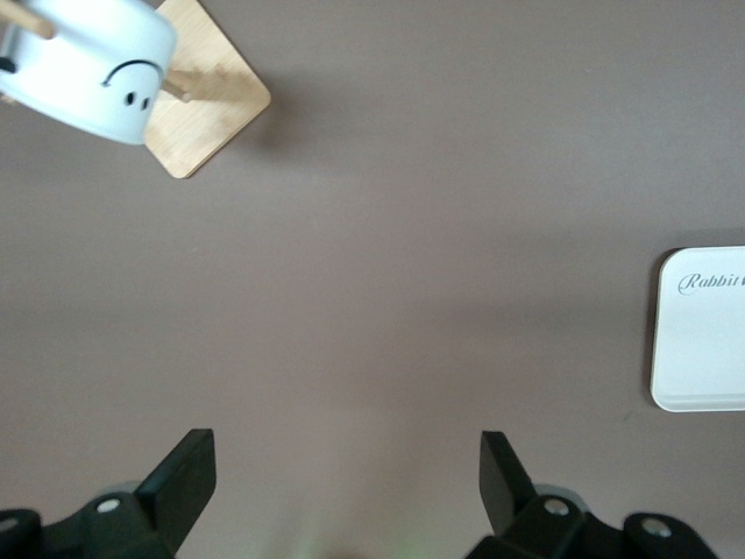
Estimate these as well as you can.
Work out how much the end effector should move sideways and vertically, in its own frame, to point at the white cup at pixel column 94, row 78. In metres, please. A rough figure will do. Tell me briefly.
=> It's 0.17 metres to the left and 0.18 metres up.
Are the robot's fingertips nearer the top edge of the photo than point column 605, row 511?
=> Yes.
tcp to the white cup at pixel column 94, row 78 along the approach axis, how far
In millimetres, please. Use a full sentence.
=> The white cup at pixel column 94, row 78 lies ahead of the gripper tips, along the gripper axis, by 134 millimetres.
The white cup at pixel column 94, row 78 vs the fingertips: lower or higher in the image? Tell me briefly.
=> In the image, the white cup at pixel column 94, row 78 appears higher than the fingertips.
